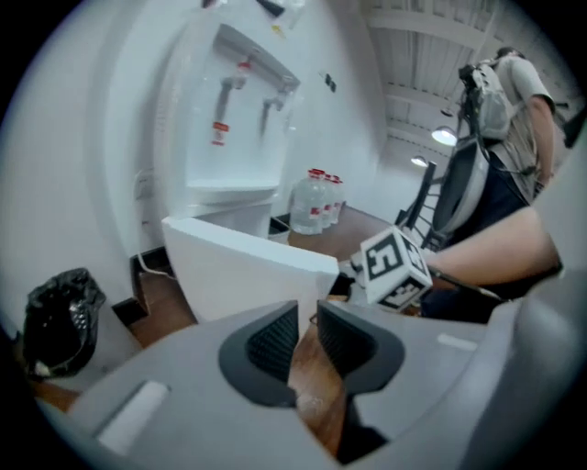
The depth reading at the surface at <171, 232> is 18.3 cm.
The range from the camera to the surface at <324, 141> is 116.9 cm.
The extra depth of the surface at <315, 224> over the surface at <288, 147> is 75.4 cm.
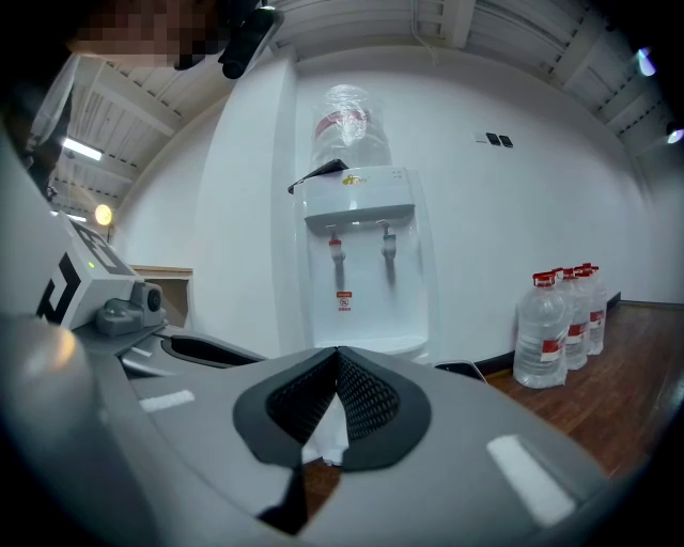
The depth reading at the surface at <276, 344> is 53.6 cm.
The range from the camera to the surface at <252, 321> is 56.3 cm.
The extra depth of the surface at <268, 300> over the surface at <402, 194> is 24.8 cm.
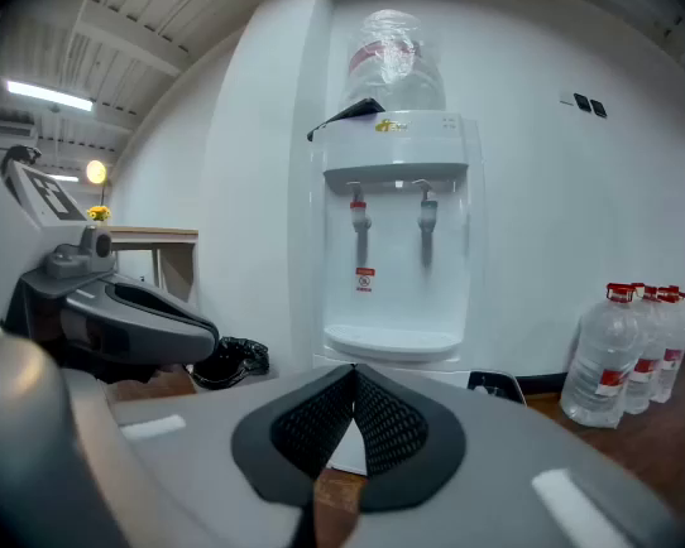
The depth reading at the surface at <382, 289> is 32.8 cm.
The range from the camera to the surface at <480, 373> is 50.0 cm.
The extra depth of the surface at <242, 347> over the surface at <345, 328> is 24.2 cm.
